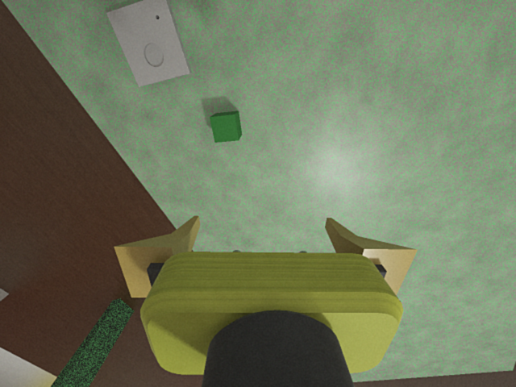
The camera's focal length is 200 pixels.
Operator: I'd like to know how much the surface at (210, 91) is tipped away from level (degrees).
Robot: 0
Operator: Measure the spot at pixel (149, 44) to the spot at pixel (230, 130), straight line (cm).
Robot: 19.1
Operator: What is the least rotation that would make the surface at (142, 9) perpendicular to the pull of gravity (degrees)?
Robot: 0
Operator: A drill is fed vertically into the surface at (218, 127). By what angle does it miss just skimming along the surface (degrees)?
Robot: 90
